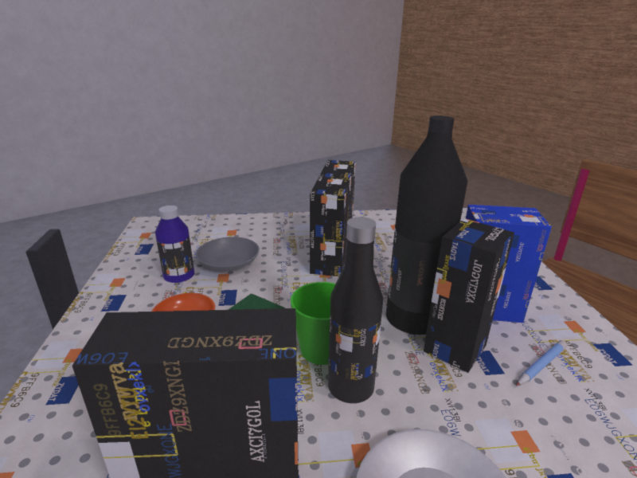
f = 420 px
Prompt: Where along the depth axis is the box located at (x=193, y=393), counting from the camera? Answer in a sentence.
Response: Its depth is about 12.4 inches.

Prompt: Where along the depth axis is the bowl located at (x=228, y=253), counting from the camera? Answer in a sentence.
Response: Its depth is about 33.0 inches.

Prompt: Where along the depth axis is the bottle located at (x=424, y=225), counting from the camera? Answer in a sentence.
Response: Its depth is about 21.7 inches.

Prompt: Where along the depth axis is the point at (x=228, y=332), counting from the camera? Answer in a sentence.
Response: Its depth is about 12.9 inches.

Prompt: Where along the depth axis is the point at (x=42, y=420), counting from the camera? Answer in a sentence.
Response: Its depth is about 19.3 inches.

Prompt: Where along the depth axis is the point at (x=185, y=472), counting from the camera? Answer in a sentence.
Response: Its depth is about 14.0 inches.

